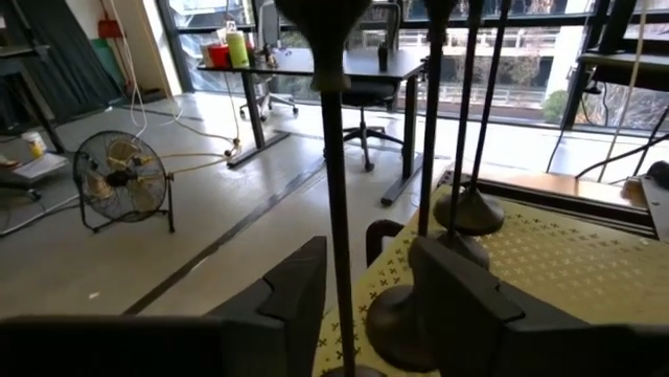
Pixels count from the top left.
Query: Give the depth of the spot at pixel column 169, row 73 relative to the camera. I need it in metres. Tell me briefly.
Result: 4.30 meters.
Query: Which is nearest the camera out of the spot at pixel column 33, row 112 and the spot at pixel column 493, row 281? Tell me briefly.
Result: Going with the spot at pixel column 493, row 281.
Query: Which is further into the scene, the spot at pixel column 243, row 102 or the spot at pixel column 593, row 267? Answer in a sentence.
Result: That's the spot at pixel column 243, row 102.
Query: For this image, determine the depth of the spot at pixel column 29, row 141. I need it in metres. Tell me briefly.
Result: 2.72 meters.
